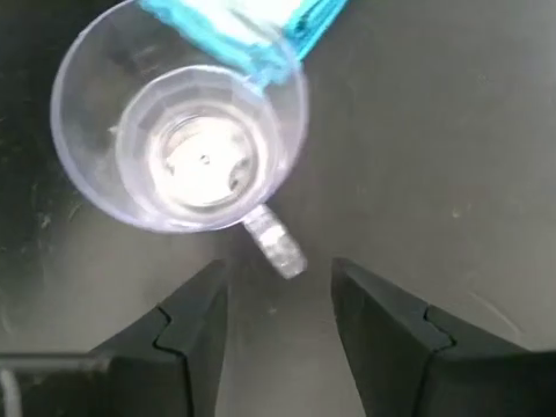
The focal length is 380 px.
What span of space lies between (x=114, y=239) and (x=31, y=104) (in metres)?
0.083

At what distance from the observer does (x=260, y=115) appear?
0.619 ft

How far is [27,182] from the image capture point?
18.0cm

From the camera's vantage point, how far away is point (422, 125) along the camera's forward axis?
20.1 centimetres

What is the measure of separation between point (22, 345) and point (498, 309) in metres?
0.237

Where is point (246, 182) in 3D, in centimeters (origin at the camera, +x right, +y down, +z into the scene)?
(-1.6, -1.3, 18.7)

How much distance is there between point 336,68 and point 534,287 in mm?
149

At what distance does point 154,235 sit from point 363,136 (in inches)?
4.65

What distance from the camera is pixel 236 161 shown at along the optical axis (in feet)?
0.616

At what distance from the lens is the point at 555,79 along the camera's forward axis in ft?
0.685

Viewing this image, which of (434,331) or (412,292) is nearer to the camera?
(434,331)

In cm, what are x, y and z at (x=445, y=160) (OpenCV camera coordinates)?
(8.6, -2.5, 20.0)

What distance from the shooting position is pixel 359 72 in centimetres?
20.1

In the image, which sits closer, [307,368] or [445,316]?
[445,316]

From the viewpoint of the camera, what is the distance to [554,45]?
0.211m

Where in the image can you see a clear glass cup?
[181,116]

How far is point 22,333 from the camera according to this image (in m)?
0.173
